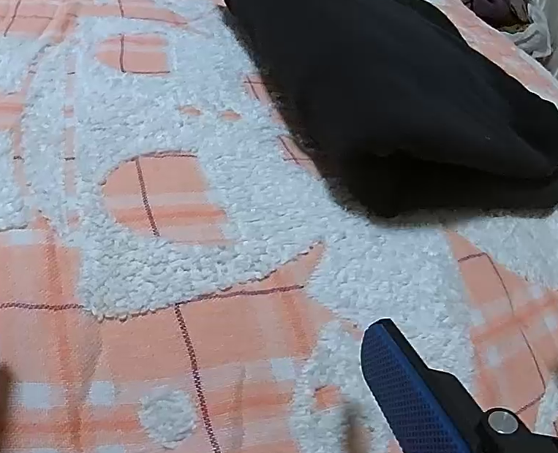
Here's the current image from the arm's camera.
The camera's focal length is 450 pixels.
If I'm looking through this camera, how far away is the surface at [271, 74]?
about 10 in

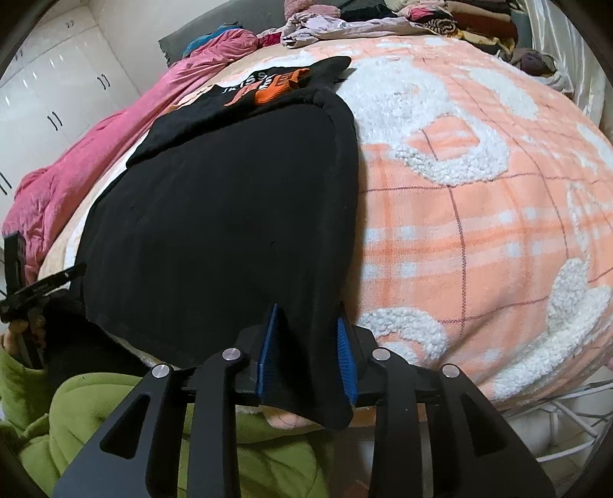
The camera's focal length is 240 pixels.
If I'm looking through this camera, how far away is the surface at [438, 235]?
about 4 in

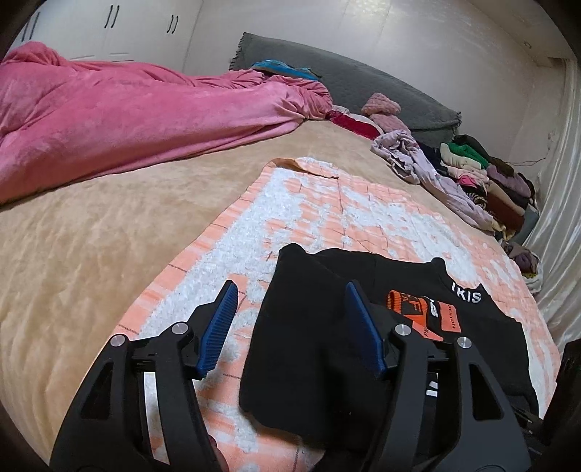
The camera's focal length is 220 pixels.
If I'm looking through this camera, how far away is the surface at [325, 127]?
about 45 in

